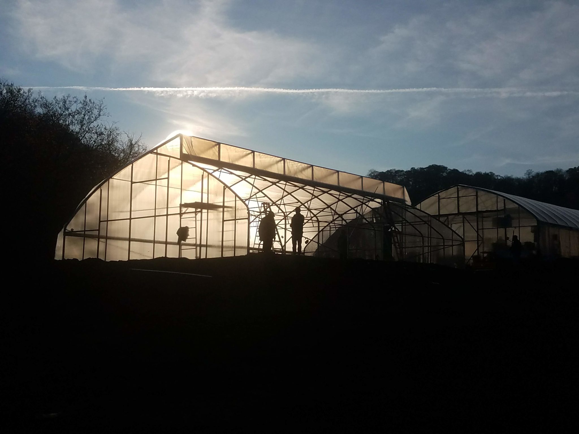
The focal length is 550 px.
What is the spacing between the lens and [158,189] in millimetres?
21828

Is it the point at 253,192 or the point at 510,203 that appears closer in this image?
the point at 253,192

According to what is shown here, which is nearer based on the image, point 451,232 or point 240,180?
point 240,180

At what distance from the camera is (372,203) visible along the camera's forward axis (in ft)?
98.5

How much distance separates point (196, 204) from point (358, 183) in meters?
10.8

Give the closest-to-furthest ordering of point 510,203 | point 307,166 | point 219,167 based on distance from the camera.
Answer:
point 219,167
point 307,166
point 510,203

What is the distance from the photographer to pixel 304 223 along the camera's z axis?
25.0 m

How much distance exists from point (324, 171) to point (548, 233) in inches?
518

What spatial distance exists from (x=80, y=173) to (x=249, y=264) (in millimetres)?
22995

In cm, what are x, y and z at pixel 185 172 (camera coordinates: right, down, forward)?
(-404, -171, 2133)

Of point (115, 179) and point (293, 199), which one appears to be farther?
point (293, 199)

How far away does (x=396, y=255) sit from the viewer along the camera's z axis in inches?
1052

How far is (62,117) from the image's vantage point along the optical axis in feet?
116

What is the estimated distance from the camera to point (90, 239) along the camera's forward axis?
22.8 metres

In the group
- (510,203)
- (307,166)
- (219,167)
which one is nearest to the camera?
(219,167)

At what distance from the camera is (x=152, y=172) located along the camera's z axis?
22016 millimetres

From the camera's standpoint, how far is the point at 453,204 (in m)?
32.8

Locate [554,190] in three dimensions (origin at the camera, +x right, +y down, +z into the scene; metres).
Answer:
(32.73, -3.30, 68.06)

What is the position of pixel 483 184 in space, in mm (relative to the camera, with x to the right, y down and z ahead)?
(26461, -4413, 75062)

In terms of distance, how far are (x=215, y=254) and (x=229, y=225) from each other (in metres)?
1.23

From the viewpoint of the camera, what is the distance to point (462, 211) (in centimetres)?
3222

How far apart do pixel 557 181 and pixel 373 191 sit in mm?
50558

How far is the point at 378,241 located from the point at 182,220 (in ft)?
35.3
